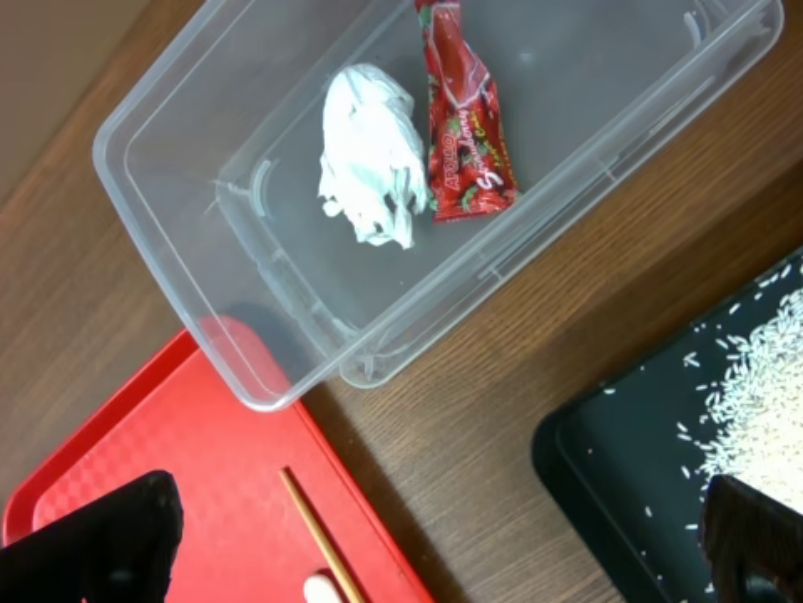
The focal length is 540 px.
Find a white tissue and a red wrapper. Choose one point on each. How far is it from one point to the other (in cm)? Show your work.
White tissue: pixel (372, 149), depth ≈ 31.9 cm
Red wrapper: pixel (472, 178), depth ≈ 31.1 cm
Offset across the image ≈ 6.1 cm
Depth offset = 31.9 - 31.1 = 0.8 cm
Straight-line distance = √(offset across the image² + depth offset²) = √(6.1² + 0.8²) = 6.2 cm
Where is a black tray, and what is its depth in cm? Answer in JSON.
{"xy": [609, 453], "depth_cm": 30.5}
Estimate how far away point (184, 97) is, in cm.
29.3
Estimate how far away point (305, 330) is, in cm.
35.7
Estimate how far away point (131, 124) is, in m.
0.285
